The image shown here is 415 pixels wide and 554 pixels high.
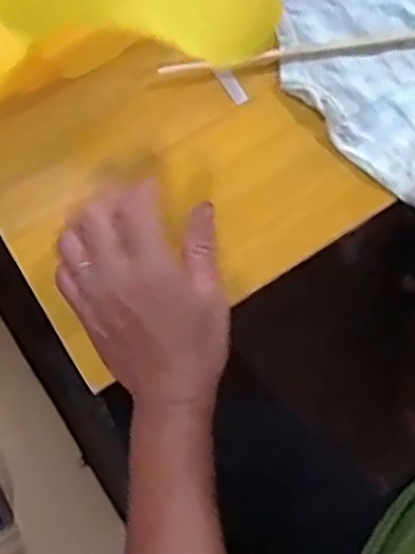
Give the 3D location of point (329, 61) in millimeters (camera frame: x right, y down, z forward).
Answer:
(86, -151, 484)

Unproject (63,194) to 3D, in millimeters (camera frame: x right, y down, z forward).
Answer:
(-96, -56, 475)

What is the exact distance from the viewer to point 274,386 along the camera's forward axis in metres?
0.64

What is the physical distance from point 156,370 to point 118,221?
3.35 inches

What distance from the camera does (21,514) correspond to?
0.74 metres

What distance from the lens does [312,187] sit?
0.48 metres

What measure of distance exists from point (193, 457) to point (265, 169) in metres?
0.19

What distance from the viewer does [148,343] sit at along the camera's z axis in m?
0.40

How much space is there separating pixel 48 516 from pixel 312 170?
46.4cm

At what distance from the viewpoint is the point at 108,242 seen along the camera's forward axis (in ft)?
1.32

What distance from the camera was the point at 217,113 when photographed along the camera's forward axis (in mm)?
483

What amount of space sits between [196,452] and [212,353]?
2.09 inches

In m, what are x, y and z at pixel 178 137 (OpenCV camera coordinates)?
(-0.020, -0.097, 0.483)

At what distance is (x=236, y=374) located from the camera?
64.2cm

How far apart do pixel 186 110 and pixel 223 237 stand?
9.2cm

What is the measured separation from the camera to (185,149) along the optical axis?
1.574 feet

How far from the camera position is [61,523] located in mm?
742
